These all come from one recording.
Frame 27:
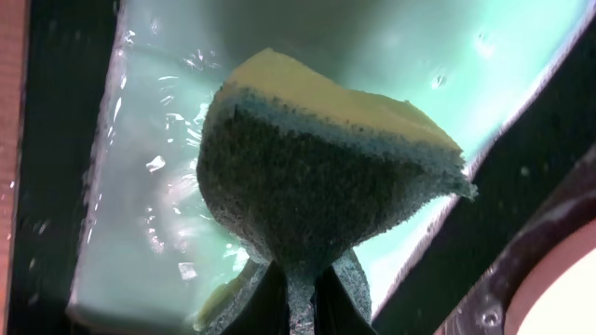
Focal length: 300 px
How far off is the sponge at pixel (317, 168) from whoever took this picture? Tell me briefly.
Around 76 mm.
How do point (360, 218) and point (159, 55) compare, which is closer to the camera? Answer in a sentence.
The nearer one is point (360, 218).
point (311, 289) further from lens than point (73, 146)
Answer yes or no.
no
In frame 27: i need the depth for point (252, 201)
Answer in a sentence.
I'd estimate 81 mm.
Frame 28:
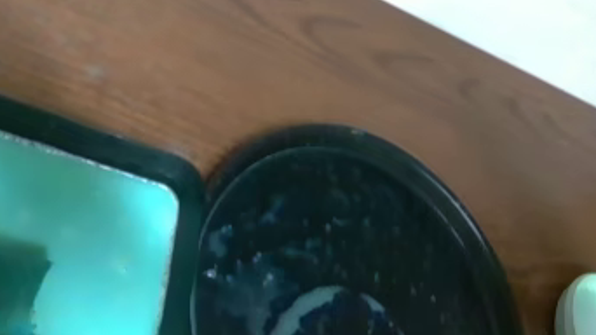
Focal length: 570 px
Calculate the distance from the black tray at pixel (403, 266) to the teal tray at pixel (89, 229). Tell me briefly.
roughly 294 mm
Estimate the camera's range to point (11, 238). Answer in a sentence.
The camera is 356 mm from point (11, 238).
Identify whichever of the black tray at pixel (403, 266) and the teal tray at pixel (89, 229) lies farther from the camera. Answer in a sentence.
I'd go with the black tray.
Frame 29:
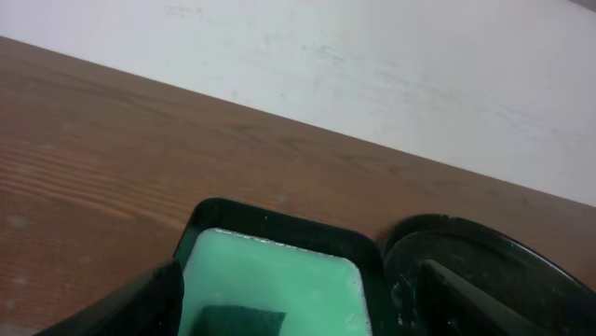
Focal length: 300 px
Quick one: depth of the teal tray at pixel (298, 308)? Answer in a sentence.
That's 266 mm.
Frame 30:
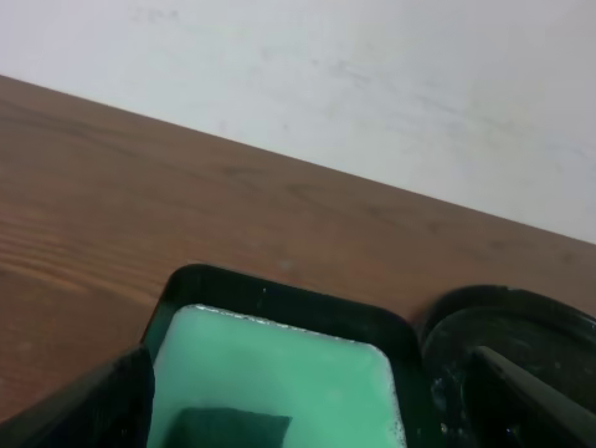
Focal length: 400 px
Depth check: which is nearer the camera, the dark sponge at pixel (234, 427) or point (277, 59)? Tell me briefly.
The dark sponge at pixel (234, 427).
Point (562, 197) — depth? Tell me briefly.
Roughly 638 mm from the viewpoint.
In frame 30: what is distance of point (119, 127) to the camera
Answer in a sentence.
I'd estimate 522 mm.
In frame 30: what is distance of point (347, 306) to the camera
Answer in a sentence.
It's roughly 318 mm from the lens.
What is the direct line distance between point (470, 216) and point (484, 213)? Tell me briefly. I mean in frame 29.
Roughly 52 mm in a straight line.
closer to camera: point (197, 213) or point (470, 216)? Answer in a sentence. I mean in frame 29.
That's point (197, 213).
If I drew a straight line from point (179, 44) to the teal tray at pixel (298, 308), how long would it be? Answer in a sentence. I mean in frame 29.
I get 476 mm.
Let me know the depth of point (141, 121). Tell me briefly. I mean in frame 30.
Approximately 552 mm.
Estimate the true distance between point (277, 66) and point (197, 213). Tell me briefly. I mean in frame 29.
350 mm
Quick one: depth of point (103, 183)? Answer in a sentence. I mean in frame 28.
I'd say 409 mm.
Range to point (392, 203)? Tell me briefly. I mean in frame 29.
Depth: 466 mm.
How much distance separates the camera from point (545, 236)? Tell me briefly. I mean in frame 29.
Looks like 534 mm.
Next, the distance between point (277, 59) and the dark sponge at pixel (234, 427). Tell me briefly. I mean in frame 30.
Best guess: 446 mm.
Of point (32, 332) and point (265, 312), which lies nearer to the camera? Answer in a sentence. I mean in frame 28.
Point (32, 332) is in front.
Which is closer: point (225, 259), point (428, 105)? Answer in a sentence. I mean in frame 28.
Point (225, 259) is the nearer one.
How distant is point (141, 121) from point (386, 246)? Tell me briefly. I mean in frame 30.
About 367 mm, straight-line.
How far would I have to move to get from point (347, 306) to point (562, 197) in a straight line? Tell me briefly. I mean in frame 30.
Estimated: 515 mm.
